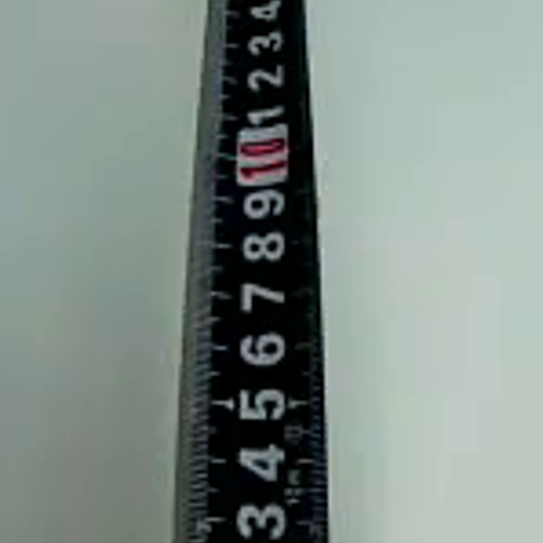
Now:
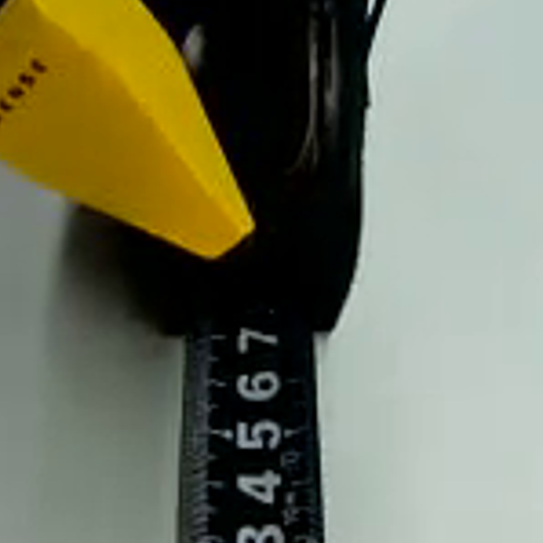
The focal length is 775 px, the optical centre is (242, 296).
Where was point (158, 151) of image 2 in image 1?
out of view
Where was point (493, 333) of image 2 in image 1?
out of view
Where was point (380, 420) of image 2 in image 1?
out of view
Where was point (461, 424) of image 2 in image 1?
out of view
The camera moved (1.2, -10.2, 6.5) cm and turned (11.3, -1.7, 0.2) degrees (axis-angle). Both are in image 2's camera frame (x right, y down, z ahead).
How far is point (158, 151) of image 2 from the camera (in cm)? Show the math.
Same point in image 1: out of view, so can't triangulate
Depth ≈ 10.7 cm
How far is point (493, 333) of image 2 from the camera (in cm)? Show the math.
Same point in image 1: out of view, so can't triangulate
Depth ≈ 15.9 cm
